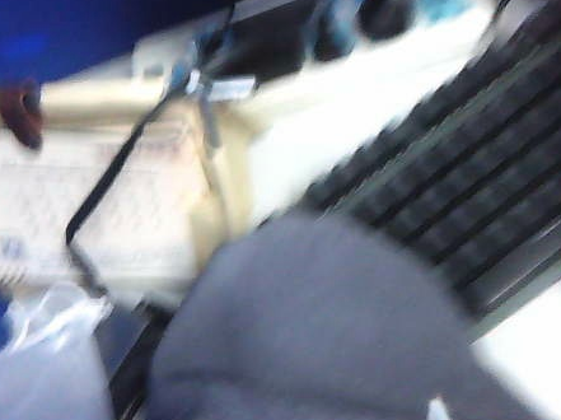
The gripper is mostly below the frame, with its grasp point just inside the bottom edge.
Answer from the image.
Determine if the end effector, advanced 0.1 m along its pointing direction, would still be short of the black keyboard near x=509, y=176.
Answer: yes
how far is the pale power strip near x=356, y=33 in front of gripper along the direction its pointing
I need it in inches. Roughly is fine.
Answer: about 14 in
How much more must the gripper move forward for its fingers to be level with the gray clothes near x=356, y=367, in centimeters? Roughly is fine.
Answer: about 12 cm
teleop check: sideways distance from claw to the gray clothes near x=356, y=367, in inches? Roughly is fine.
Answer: right 2 in
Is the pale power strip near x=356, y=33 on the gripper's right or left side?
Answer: right
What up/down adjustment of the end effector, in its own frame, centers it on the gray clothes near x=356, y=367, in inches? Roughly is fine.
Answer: down 5 in
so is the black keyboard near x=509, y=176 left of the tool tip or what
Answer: no
